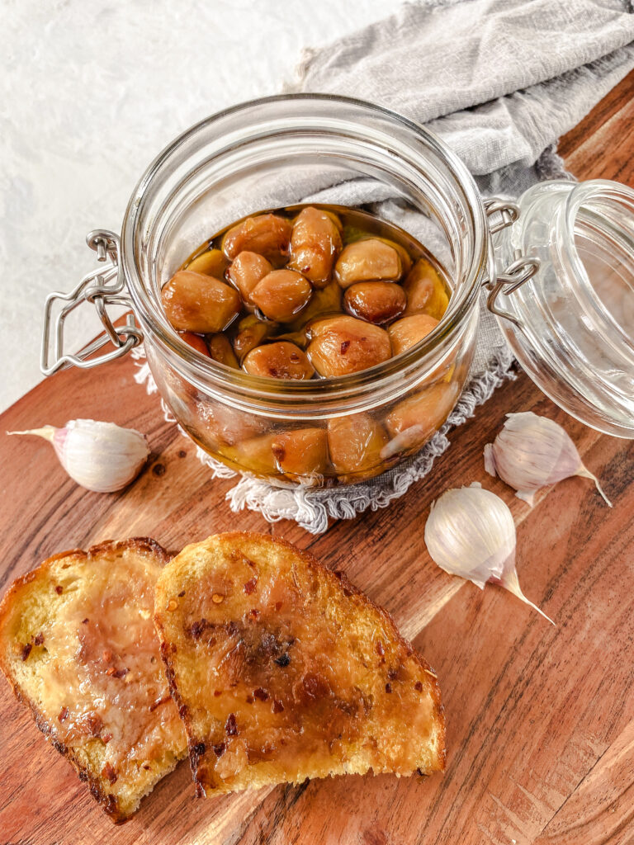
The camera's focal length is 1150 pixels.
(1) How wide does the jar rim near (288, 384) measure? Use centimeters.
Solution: 9.7 cm
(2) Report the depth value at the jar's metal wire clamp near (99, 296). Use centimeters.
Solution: 32.4 cm
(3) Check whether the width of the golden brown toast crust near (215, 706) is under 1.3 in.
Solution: no
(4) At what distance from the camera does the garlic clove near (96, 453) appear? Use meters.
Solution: 0.375 m
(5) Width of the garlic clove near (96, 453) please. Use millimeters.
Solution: 23 mm
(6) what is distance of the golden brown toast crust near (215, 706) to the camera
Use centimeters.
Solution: 33.1 cm
